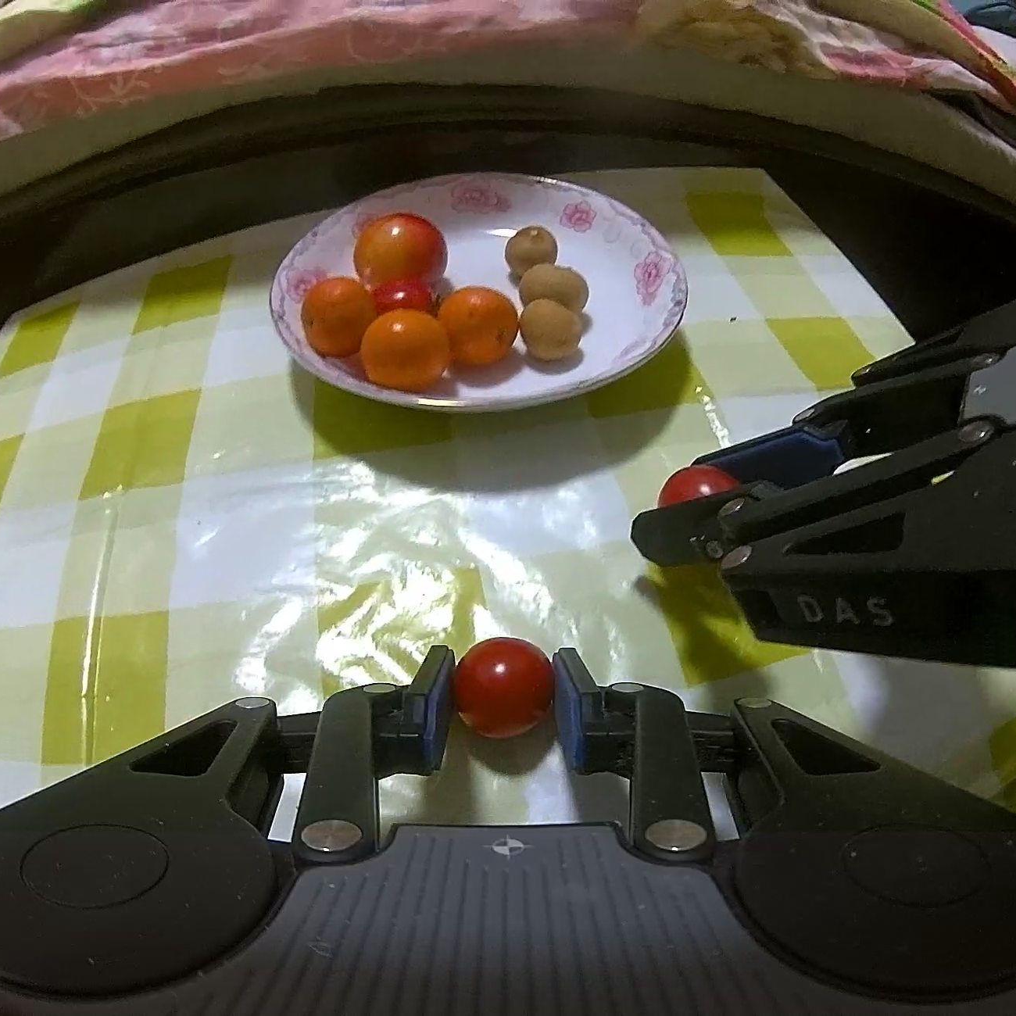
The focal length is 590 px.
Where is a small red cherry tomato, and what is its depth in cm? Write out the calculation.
Location: (502, 682)
Edges: (503, 637), (503, 738)
Size in pixels = 738 - 637 = 101 px
Actual size ≈ 2.6 cm
Depth = focal length * actual size / size in pixels = 590 * 2.6 / 101 = 15.2 cm
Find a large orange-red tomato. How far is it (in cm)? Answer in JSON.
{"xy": [398, 245], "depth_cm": 23.5}
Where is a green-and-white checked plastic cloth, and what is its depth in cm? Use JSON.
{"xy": [150, 527], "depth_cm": 20.1}
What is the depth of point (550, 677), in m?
0.144
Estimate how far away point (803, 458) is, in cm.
15.4
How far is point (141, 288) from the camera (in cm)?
28.4
